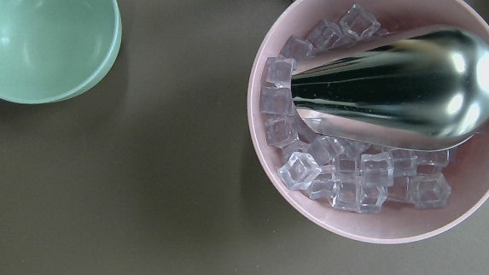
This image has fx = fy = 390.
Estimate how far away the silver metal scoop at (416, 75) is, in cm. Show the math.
True size ~ 8.7 cm
Edge pixels: (407, 32), (434, 150)
Apparent size = sqrt((434 - 407)**2 + (150 - 32)**2) = 121 px
Distance from the camera = focal length * true size / apparent size = 390 * 8.7 / 121 = 28.0 cm
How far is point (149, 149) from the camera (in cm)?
36.7
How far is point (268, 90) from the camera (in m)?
0.31
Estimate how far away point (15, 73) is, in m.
0.34
